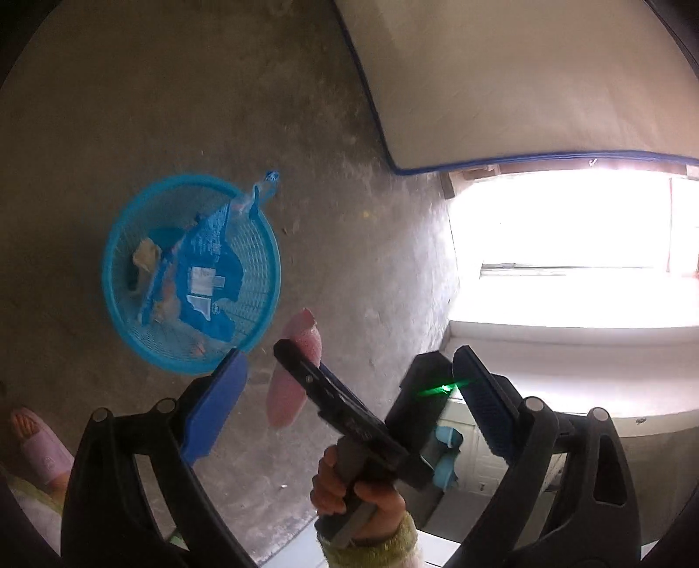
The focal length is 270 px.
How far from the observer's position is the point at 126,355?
0.359 meters

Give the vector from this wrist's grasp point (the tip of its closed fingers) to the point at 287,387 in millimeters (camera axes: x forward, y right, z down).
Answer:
(75, -52, 55)

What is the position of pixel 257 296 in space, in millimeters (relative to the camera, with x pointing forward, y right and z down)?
(379, -138, 26)

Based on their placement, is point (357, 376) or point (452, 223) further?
point (452, 223)

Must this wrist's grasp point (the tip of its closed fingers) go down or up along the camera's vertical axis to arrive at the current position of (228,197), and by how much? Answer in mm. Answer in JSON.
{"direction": "up", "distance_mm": 151}

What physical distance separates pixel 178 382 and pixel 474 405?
0.555 m

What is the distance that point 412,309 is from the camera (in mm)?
1184

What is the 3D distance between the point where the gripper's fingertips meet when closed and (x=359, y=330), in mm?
775

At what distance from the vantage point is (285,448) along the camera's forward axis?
640 millimetres

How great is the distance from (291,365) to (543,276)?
7.158 feet

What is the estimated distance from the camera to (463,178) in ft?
5.674

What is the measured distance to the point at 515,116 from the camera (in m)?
0.694

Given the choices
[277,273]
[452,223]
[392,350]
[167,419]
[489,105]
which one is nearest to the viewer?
[167,419]

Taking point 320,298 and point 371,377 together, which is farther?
point 371,377

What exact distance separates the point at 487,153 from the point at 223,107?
2.904 feet

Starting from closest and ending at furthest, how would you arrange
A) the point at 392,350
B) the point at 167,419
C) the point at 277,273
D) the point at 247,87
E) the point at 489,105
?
the point at 167,419 → the point at 277,273 → the point at 247,87 → the point at 489,105 → the point at 392,350

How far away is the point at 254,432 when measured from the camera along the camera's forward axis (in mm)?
570

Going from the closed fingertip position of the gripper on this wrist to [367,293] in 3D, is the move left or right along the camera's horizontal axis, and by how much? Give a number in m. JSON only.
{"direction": "right", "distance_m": 0.057}

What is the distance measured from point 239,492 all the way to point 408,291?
1002 mm

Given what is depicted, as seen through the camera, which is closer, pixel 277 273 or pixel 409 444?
pixel 409 444

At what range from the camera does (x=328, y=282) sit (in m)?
0.780

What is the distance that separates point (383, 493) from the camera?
0.533 ft

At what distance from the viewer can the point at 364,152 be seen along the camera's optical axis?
907 mm

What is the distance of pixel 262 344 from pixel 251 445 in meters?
0.278

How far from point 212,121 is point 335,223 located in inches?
18.20

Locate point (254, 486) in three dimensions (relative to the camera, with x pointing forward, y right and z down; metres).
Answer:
(0.547, -0.270, 0.576)

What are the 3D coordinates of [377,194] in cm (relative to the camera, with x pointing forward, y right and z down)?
(97.2, 10.0, -31.9)
